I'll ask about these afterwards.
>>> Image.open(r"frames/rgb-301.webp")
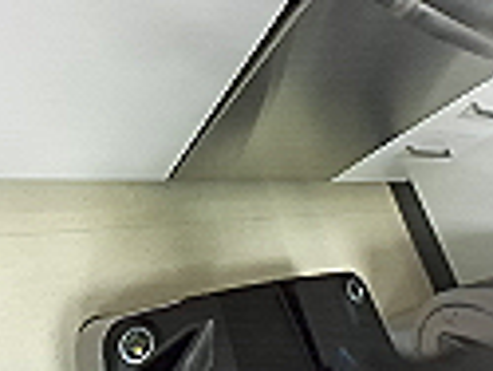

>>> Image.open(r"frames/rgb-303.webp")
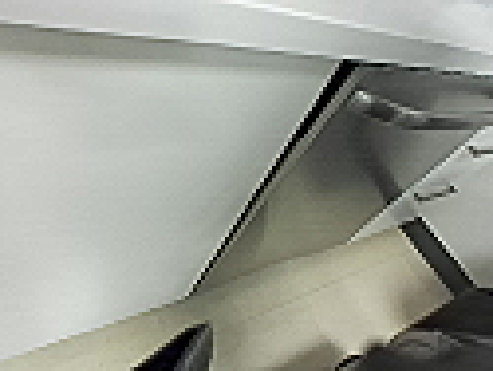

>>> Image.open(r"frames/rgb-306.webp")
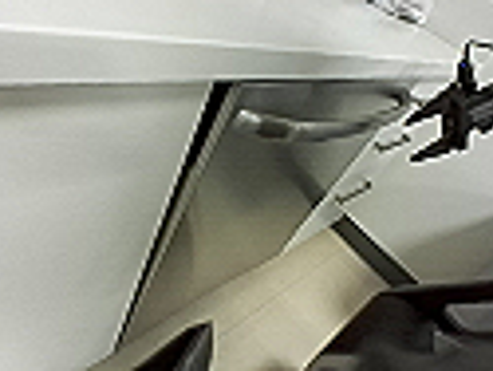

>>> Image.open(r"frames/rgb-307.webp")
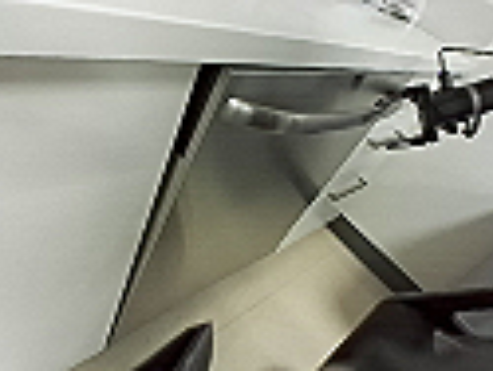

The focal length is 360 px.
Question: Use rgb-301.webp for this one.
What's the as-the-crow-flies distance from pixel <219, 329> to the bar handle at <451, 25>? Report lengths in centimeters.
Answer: 63.7

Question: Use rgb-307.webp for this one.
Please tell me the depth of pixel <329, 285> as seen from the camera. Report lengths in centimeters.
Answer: 139.7

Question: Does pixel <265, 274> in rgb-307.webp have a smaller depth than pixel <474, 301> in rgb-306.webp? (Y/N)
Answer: N

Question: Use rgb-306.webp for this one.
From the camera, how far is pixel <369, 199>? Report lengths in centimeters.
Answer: 149.4

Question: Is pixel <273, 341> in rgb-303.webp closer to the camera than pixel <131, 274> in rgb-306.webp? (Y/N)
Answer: N

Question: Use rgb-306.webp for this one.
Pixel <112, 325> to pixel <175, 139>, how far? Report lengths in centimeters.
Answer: 50.6

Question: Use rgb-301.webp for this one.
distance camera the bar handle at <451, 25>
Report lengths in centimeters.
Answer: 51.7

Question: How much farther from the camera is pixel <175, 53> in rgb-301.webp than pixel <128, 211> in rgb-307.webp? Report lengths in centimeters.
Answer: 9.0

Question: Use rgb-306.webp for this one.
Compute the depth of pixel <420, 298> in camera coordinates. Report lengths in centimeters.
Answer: 44.1

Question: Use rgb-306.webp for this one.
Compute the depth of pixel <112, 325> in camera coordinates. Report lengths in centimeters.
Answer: 74.6

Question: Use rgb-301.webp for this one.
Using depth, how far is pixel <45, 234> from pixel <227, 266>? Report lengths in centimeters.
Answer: 47.5

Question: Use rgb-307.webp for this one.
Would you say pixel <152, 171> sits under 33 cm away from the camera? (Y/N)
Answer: N

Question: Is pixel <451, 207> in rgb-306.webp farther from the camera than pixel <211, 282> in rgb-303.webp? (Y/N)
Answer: Y

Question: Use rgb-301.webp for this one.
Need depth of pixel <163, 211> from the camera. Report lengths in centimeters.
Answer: 103.7

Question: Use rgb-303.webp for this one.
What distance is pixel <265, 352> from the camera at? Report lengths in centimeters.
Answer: 102.5

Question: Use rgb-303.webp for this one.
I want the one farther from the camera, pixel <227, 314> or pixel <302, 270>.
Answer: pixel <302, 270>

